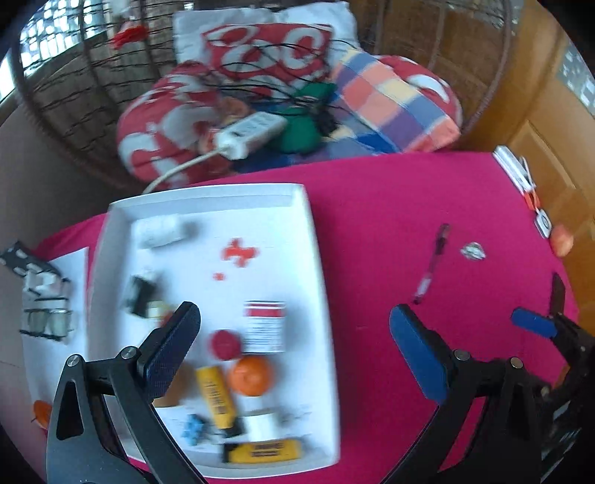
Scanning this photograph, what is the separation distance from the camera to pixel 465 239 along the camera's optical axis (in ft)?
0.952

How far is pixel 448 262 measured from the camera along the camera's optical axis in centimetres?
27.1

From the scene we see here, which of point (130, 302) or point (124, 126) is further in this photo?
point (124, 126)

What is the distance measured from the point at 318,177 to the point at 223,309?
0.219 meters

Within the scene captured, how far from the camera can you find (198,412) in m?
0.171

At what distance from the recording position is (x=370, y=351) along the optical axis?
0.218 m

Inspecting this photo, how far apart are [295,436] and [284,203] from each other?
0.268 metres

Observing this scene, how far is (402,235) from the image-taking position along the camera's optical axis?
0.940ft

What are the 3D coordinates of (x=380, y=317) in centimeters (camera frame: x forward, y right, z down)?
(23.6, 9.7, 8.3)

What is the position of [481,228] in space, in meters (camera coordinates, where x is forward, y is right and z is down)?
(0.303, 0.331, -0.026)

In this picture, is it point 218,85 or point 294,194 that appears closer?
point 294,194

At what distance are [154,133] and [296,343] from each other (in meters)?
0.330

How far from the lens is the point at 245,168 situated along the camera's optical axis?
1.180ft

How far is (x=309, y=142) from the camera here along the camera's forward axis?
37.7cm

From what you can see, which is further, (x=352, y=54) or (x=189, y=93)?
(x=352, y=54)

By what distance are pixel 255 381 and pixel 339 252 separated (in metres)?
0.172

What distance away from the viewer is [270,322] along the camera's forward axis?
19.5 cm
